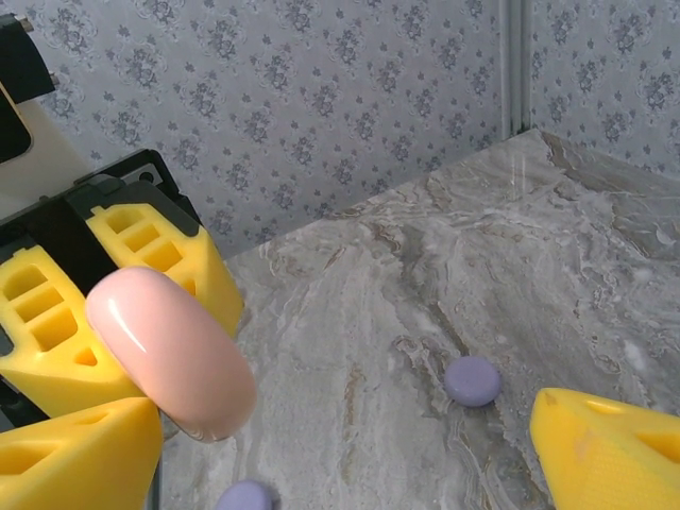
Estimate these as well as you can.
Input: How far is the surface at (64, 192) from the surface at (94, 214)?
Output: 2.5 centimeters.
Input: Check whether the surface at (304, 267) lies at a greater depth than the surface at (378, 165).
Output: No.
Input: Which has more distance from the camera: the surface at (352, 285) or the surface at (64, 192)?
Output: The surface at (352, 285).
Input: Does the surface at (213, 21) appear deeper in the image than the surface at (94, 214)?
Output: Yes.
